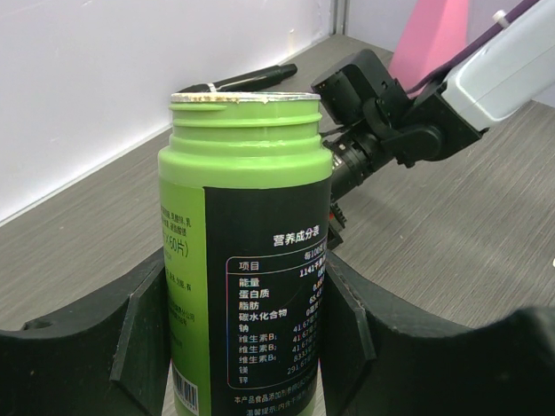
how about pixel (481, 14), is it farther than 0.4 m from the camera yes
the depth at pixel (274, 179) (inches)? about 4 in
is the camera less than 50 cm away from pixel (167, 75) no
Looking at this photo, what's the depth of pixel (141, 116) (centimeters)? about 63 cm
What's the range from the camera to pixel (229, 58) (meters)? about 0.71 m
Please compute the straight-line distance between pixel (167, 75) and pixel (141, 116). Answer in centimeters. about 8 cm
